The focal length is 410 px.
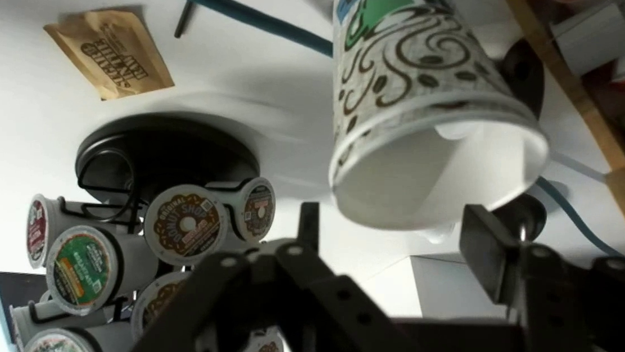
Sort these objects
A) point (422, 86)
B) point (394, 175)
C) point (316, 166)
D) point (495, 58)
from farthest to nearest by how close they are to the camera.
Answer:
point (316, 166) → point (495, 58) → point (394, 175) → point (422, 86)

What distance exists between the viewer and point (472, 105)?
0.14 metres

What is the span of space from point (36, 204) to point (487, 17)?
0.32 metres

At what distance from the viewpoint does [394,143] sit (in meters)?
0.20

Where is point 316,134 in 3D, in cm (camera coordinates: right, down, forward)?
(0.4, -3.4, 33.8)

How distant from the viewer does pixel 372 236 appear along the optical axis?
0.53m

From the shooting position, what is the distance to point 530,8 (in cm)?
21.7

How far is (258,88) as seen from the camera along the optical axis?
28.7 centimetres

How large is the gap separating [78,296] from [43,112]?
0.14 meters

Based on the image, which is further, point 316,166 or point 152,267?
point 316,166

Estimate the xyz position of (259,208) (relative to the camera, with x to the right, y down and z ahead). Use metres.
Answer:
(-0.040, 0.025, 0.316)

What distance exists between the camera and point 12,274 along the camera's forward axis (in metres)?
0.54

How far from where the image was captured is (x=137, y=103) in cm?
29.0

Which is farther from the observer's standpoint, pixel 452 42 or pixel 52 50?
pixel 52 50

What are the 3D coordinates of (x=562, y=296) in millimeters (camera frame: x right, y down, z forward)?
(58, 28, 95)

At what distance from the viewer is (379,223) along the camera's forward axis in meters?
0.20

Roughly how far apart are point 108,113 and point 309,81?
146 millimetres

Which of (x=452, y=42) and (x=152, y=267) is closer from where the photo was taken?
(x=452, y=42)

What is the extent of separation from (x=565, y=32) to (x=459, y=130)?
7.6 cm

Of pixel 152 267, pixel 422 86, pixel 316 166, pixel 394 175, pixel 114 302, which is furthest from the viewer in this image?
pixel 316 166

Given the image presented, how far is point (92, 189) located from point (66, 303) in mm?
116

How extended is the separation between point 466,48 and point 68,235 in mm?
234

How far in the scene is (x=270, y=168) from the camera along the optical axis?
0.37 m
